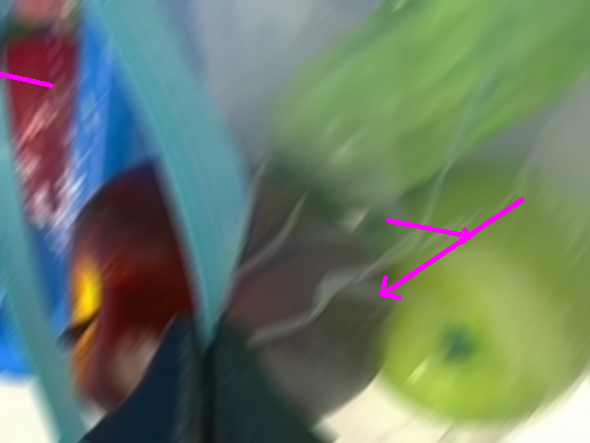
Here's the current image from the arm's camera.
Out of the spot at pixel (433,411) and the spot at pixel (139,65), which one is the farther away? The spot at pixel (433,411)
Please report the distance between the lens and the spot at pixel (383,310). Approx. 9.1in
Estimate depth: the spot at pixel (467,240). Approx. 9.7in
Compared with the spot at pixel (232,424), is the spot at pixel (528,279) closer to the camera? No
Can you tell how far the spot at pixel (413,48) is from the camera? Approx. 10.1in
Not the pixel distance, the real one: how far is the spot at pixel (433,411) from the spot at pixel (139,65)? Approx. 5.5in
